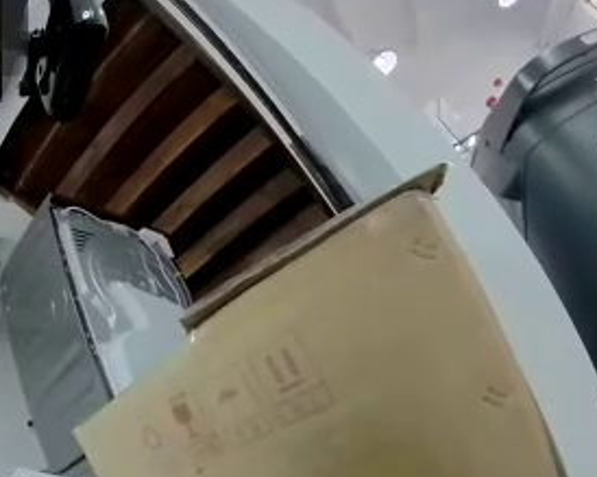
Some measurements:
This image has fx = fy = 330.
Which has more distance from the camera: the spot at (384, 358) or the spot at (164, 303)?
The spot at (164, 303)
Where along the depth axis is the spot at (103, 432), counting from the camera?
33.1 centimetres
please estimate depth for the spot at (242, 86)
170.4 centimetres
